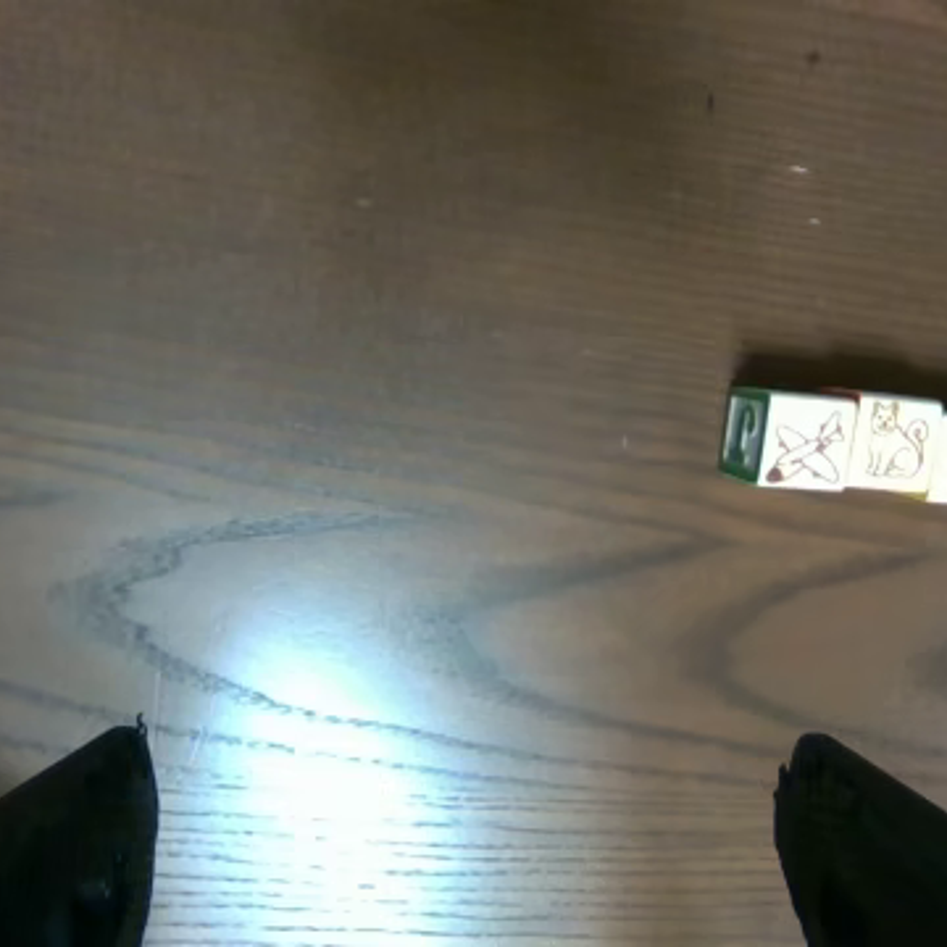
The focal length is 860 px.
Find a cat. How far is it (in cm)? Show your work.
Location: (898, 437)
Edges: (898, 403), (898, 477)
Size in the image = 477 - 403 = 74 px
Real size ≈ 2.4 cm
Depth = focal length × real size / size in the image = 860 × 2.4 / 74 = 27.9 cm
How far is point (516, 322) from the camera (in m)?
0.28
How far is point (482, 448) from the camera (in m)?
0.28
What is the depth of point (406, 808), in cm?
30.0
